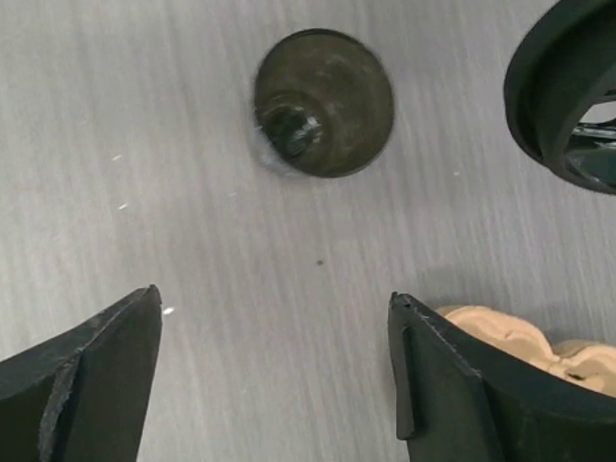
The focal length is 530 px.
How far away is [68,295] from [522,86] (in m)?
0.315

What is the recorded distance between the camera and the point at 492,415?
76 millimetres

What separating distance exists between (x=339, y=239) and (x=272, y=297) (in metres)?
0.068

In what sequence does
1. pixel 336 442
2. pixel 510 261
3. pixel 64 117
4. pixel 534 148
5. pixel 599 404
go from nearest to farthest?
pixel 599 404, pixel 534 148, pixel 64 117, pixel 336 442, pixel 510 261

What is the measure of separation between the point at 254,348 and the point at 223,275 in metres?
0.059

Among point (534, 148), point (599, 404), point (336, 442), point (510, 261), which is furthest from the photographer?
point (510, 261)

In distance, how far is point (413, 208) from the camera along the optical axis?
0.429 meters

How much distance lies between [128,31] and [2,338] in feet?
0.757

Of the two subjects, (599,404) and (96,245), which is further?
(96,245)

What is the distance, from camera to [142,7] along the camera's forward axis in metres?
0.375

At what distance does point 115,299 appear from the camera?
36.4 cm

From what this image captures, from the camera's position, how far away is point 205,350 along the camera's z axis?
1.246ft

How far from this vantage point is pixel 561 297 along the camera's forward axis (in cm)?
46.5

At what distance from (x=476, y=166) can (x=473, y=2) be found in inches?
5.45

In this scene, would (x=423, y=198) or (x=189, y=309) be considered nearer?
(x=189, y=309)

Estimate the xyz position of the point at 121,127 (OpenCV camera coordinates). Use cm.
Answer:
(-13.2, -7.3, 36.9)

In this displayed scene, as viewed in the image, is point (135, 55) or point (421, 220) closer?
point (135, 55)

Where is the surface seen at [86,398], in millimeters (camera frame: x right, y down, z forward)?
(-39, 29, 90)

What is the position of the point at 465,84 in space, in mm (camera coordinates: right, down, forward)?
(130, -122, 446)

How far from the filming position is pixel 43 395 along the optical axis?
75 millimetres

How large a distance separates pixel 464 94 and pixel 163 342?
1.020 feet

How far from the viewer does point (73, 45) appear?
36.1cm

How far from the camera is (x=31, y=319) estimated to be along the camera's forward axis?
34.8 centimetres
